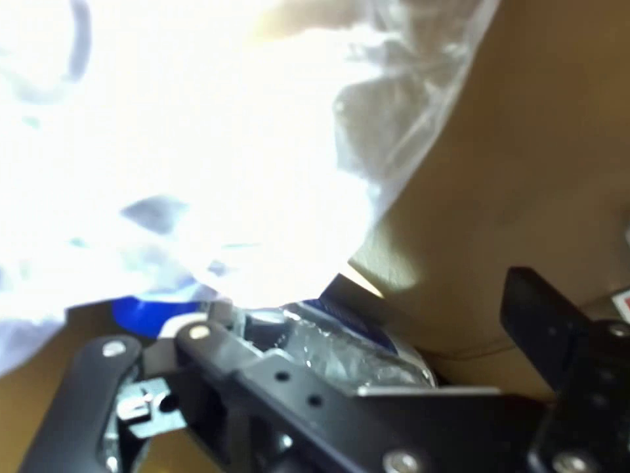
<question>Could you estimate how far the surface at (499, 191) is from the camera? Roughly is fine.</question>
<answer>Looks like 7 in.</answer>
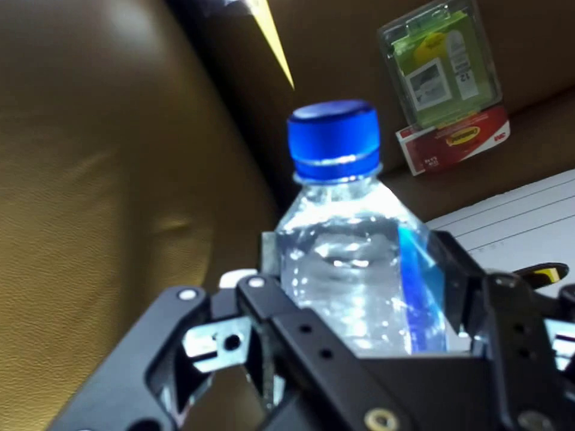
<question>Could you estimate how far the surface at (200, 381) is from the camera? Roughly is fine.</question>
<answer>Looks like 5 in.</answer>
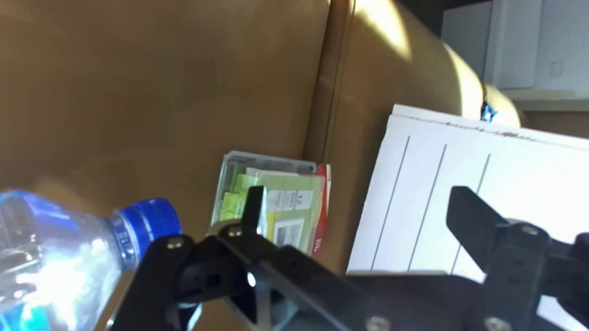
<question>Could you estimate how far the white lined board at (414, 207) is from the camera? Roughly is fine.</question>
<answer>Looks like 14 in.</answer>
